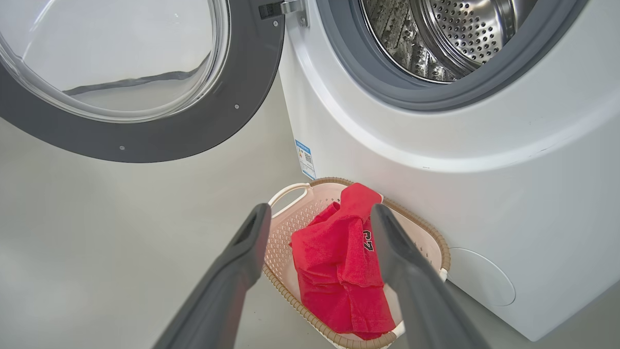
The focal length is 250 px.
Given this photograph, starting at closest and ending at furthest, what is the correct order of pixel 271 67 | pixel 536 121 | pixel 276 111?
1. pixel 536 121
2. pixel 271 67
3. pixel 276 111

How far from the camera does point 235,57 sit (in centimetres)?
38.7

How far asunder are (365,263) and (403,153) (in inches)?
6.38

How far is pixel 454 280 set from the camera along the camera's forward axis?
1.261ft

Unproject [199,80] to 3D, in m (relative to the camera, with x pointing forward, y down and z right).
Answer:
(0.391, -0.147, -0.172)

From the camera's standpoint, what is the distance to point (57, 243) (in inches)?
24.47

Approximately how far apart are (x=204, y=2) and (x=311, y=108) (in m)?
0.237

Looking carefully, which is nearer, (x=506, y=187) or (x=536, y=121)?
(x=536, y=121)

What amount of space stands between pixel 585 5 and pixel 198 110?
18.08 inches

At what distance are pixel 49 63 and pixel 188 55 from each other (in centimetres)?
17.4

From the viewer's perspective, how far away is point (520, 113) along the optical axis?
0.737ft

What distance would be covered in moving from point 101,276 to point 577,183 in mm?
775

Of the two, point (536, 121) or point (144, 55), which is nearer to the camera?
point (536, 121)

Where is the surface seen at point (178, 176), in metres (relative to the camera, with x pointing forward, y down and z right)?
(0.797, 0.008, -0.415)

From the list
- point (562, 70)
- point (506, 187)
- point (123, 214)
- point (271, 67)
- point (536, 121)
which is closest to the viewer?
point (562, 70)

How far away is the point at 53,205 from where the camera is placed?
752 mm

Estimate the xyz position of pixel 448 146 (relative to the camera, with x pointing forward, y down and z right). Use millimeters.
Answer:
(303, -34, 169)

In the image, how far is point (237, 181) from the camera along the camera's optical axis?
29.04 inches

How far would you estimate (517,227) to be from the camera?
0.853ft

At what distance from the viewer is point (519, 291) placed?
29.4cm

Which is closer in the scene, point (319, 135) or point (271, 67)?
point (271, 67)

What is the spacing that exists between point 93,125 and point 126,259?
0.332 metres

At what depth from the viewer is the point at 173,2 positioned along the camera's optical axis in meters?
0.329
